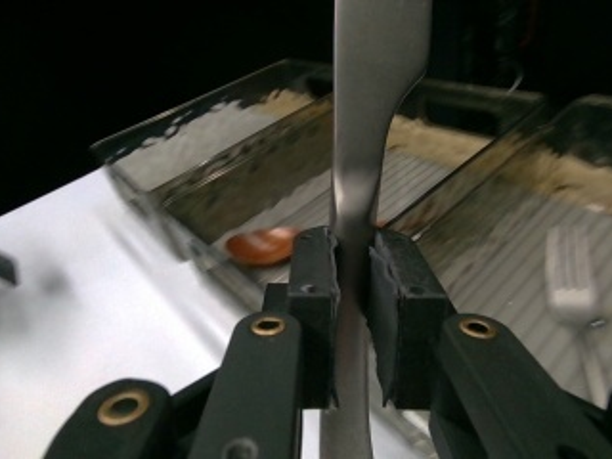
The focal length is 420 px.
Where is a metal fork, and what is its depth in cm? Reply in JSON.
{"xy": [574, 303], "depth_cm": 25.2}
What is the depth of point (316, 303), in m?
0.072
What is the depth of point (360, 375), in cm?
9.7
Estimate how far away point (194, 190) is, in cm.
34.2
